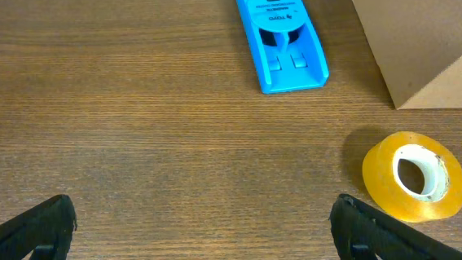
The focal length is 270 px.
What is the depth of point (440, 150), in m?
0.174
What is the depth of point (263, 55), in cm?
21.2
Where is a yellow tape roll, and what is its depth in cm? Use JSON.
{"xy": [436, 204], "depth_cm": 15.9}
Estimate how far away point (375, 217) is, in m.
0.074
